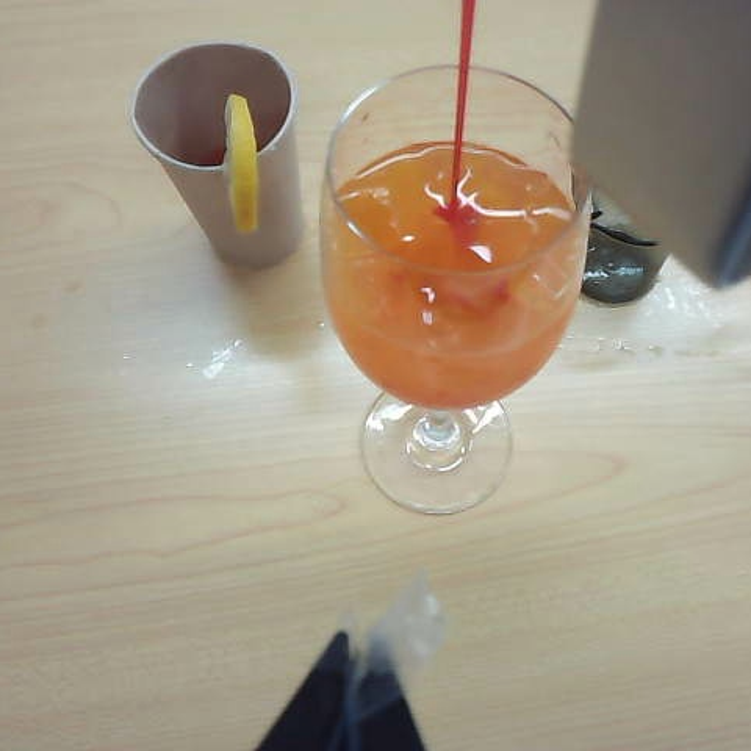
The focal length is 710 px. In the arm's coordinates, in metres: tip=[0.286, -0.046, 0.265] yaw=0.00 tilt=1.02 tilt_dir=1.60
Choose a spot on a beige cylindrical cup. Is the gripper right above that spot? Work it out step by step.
Beige cylindrical cup: pixel (180, 97)
Going straight down, the gripper lands at: (416, 741)
Offset right in the picture ≈ -0.117 m
Offset up in the picture ≈ 0.268 m
Picture right, in the arm's axes = (cos(yaw), sin(yaw)) = (cos(0.00), sin(0.00)) = (1.000, 0.000)
Picture up, in the arm's axes = (-sin(yaw), cos(yaw)) = (0.000, 1.000)
Move = offset right * picture right + offset up * picture up = -0.117 * (1.000, 0.000) + 0.268 * (0.000, 1.000) = (-0.117, 0.268) m
Goal = tip + move = (0.286, -0.046) + (-0.117, 0.268) = (0.169, 0.222) m
Length of the move = sqrt((-0.117)^2 + 0.268^2) = 0.292 m
Lined up (within 0.02 m)? 0.292 >= 0.02, so no
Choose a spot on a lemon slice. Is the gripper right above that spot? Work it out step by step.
Lemon slice: pixel (243, 155)
Going straight down, the gripper lands at: (416, 741)
Offset right in the picture ≈ -0.068 m
Offset up in the picture ≈ 0.195 m
Picture right, in the arm's axes = (cos(yaw), sin(yaw)) = (cos(0.00), sin(0.00)) = (1.000, 0.000)
Picture up, in the arm's axes = (-sin(yaw), cos(yaw)) = (0.000, 1.000)
Move = offset right * picture right + offset up * picture up = -0.068 * (1.000, 0.000) + 0.195 * (0.000, 1.000) = (-0.068, 0.195) m
Goal = tip + move = (0.286, -0.046) + (-0.068, 0.195) = (0.218, 0.149) m
Length of the move = sqrt((-0.068)^2 + 0.195^2) = 0.207 m
Lined up (within 0.02 m)? 0.207 >= 0.02, so no
